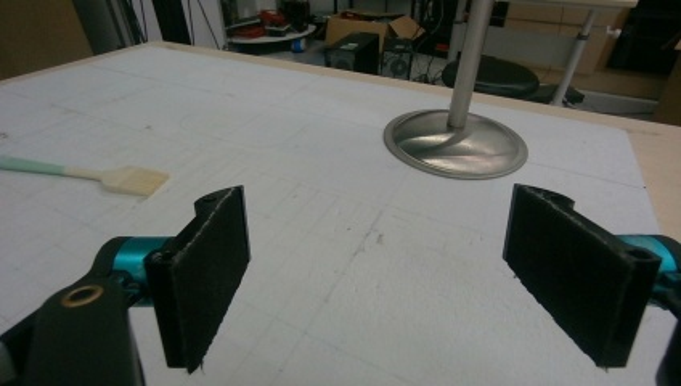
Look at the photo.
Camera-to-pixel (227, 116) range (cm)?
~42.1 centimetres
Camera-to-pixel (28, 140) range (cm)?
~37.2 centimetres
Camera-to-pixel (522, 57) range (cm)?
~176.8 centimetres
